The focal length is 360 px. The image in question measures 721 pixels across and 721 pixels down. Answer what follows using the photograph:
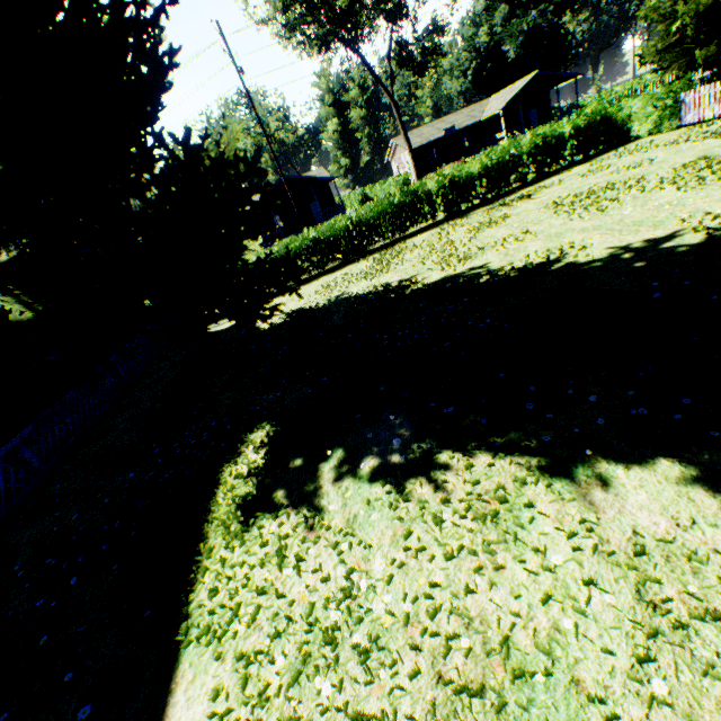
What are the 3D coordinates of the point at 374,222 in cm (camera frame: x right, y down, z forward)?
(69, -675, 1764)

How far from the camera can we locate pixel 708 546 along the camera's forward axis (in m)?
2.58

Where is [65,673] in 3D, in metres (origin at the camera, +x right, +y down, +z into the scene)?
(-2.97, 3.15, 3.63)

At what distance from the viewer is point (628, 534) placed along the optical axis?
112 inches

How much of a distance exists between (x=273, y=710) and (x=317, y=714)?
1.19ft

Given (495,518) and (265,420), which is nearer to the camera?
(495,518)

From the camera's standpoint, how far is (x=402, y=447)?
4.68m

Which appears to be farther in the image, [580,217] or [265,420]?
[580,217]

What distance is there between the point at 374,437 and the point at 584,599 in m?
2.96

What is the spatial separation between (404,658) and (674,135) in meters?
21.7

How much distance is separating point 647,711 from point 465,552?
54.1 inches

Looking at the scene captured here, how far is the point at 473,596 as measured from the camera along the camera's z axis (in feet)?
9.39

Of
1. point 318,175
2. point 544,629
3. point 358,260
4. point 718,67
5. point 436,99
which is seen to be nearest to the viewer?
point 544,629

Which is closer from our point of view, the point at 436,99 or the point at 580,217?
the point at 580,217

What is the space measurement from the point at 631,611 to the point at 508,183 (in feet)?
65.1

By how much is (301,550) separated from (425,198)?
18.5m

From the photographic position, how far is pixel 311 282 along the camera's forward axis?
17.0 m

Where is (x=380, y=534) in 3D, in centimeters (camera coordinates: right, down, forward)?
(20, 177, 368)

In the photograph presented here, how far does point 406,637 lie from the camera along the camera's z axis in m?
2.79

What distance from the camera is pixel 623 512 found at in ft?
9.83

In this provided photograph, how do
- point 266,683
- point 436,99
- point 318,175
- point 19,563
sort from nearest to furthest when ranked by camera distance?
point 266,683 < point 19,563 < point 318,175 < point 436,99

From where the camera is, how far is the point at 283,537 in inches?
160

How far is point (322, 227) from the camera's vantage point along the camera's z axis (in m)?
17.4
